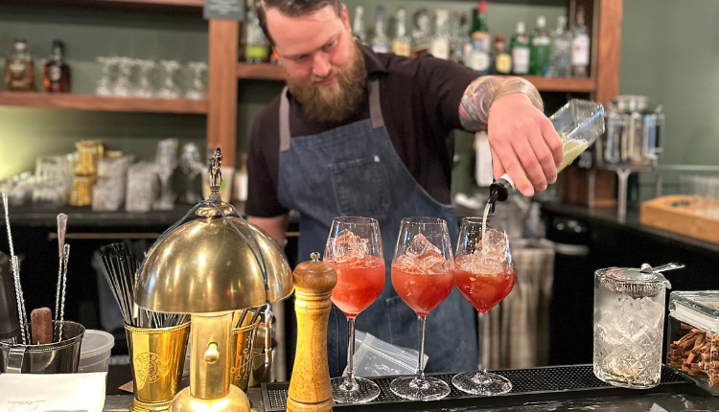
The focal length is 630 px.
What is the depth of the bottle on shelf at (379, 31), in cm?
323.8
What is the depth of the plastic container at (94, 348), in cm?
108.3
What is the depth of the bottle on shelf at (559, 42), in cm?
336.9
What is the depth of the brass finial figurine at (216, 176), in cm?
84.6
